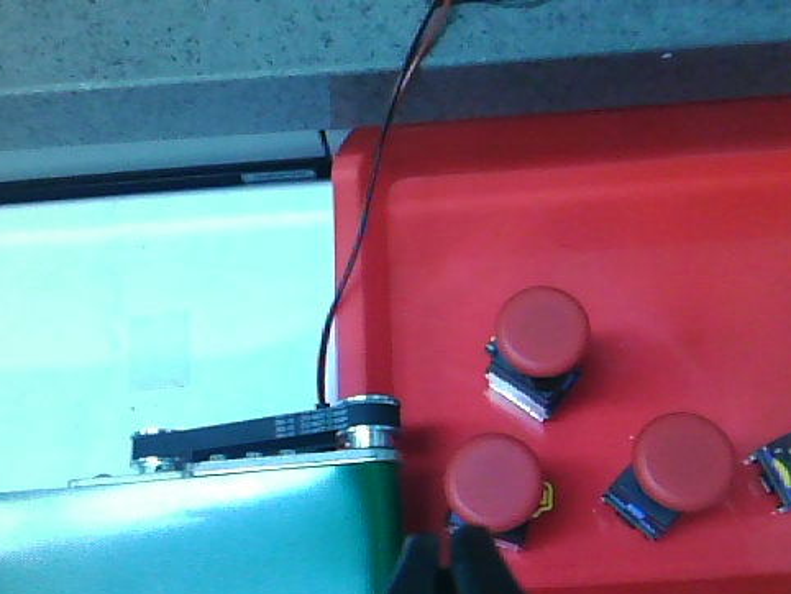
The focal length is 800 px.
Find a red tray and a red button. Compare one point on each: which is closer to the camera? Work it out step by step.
Red tray: pixel (762, 255), depth ≈ 40.6 cm
Red button: pixel (491, 483), depth ≈ 30.1 cm
Depths: 30.1 < 40.6
Closer to the camera: red button
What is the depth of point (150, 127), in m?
0.37
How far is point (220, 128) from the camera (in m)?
0.37
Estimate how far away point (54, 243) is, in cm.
43.1
